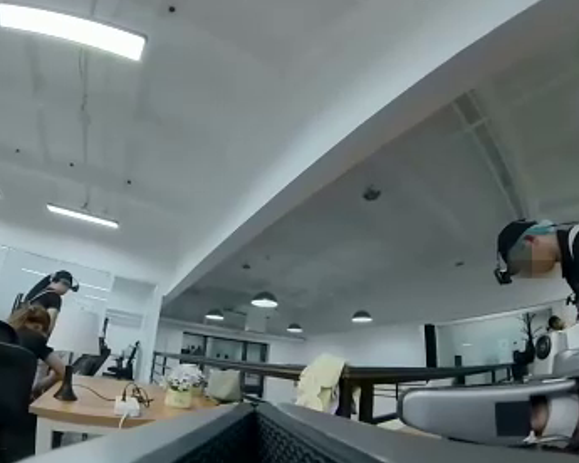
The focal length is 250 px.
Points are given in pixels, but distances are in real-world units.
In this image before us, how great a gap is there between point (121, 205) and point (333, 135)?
4.49 m

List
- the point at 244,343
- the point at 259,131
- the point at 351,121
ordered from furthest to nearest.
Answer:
the point at 244,343
the point at 259,131
the point at 351,121

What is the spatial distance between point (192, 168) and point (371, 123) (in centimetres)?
308.8

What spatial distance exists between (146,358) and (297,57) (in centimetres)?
526.2

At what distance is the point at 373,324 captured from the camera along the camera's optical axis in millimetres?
6847

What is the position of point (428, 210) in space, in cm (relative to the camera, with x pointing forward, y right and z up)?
(363.3, 206.9, 35.8)

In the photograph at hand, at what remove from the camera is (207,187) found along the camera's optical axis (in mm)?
4075

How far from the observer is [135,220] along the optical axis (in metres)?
4.78

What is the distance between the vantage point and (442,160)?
9.477ft

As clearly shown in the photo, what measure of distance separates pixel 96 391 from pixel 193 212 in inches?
161.95

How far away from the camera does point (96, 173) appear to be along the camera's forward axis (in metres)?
3.62

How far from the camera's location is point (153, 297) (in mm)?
4505

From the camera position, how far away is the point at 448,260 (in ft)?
15.05

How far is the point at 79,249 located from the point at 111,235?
685 millimetres

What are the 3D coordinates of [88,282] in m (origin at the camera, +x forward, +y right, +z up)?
(3.752, -3.700, -0.821)

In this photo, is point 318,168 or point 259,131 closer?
point 318,168

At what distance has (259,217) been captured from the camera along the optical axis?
211.6 centimetres

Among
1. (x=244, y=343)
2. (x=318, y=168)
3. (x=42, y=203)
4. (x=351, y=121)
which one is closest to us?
(x=351, y=121)

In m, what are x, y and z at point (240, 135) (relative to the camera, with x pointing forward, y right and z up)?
(3.191, -0.600, 1.252)

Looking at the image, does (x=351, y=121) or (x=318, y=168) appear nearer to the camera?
(x=351, y=121)

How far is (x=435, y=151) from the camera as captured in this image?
2.80 meters

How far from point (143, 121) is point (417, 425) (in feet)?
12.26
